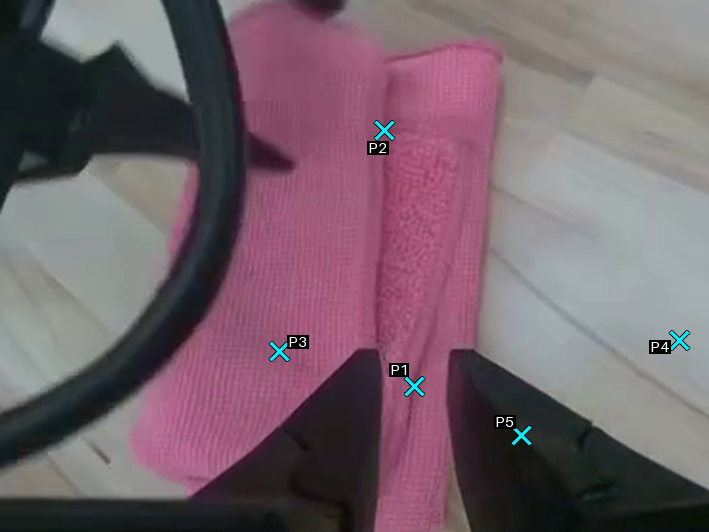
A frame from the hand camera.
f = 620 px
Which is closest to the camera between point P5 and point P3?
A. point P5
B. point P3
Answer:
A
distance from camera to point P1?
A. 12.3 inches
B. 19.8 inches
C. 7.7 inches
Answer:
C
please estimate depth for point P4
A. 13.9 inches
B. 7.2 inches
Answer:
B
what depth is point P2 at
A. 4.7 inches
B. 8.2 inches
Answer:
B
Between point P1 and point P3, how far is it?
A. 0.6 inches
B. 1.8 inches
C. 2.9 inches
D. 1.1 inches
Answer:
B
